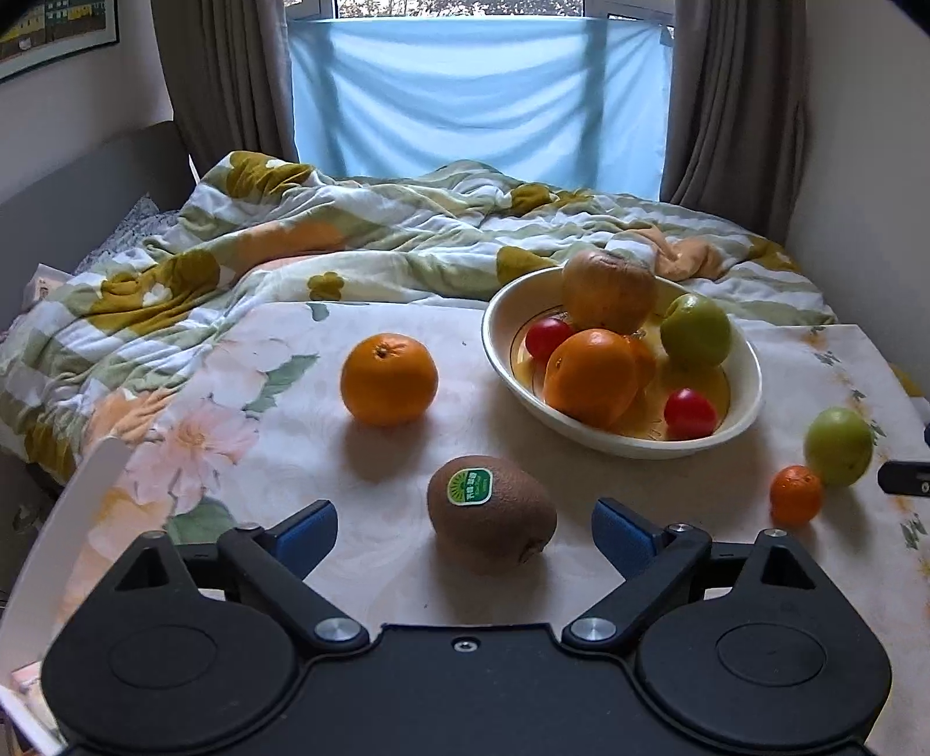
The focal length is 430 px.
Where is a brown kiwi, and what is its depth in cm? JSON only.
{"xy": [492, 518], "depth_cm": 17.5}
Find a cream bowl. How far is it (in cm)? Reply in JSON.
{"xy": [528, 298], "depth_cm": 32.6}
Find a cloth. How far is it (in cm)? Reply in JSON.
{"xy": [734, 148], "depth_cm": 99.1}
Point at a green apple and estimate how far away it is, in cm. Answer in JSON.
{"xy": [696, 332], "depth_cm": 26.1}
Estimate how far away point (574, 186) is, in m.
1.356
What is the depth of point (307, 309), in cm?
36.6
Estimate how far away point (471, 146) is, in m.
1.301
